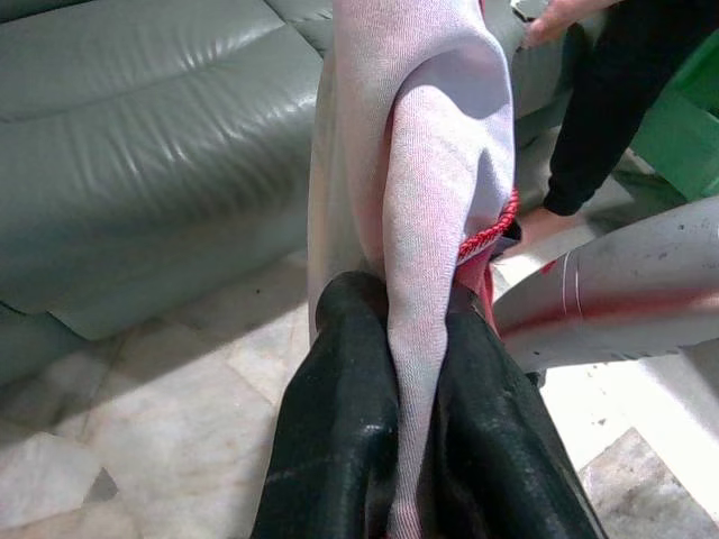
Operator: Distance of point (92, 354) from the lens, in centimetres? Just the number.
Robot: 84.8
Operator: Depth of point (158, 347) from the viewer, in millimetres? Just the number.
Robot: 855
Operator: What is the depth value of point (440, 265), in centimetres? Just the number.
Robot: 6.7
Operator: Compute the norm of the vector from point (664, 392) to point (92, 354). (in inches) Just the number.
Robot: 42.7
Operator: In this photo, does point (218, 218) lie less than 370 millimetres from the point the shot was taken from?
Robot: No
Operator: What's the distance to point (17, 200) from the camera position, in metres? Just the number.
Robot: 0.522
